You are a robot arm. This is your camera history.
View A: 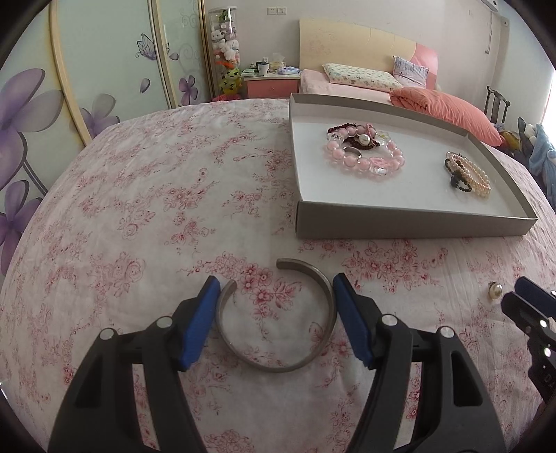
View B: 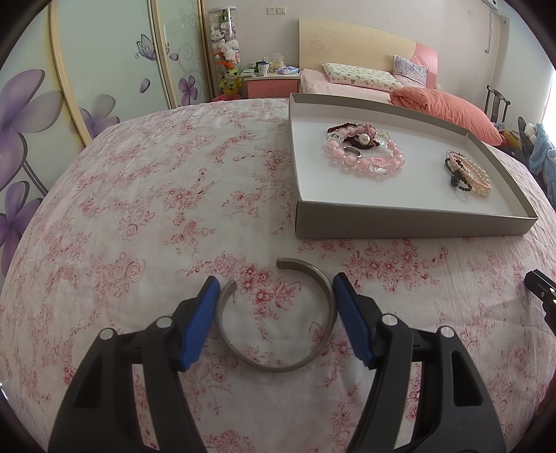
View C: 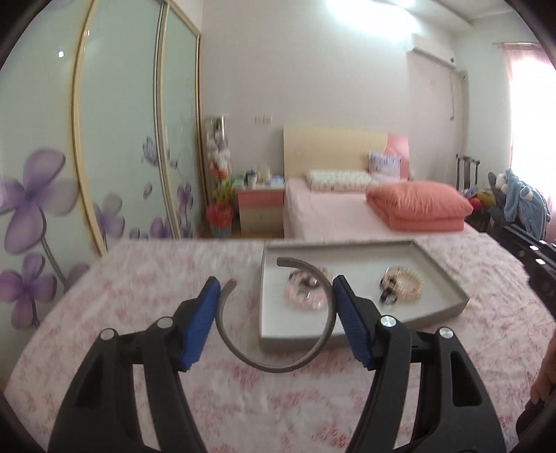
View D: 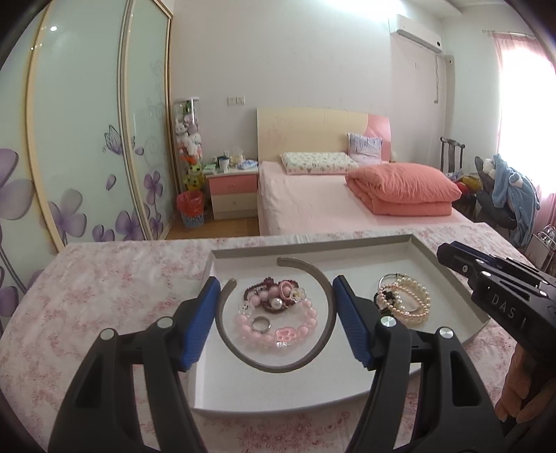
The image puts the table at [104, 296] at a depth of 23 centimeters.
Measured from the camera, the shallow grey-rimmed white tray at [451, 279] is 22 centimeters away.
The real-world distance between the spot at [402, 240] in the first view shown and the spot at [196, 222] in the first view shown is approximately 16 centimeters.
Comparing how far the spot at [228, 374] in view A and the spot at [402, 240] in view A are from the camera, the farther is the spot at [402, 240] in view A.
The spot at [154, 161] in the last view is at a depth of 152 centimeters.
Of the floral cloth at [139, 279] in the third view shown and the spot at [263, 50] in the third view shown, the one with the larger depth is the spot at [263, 50] in the third view shown.
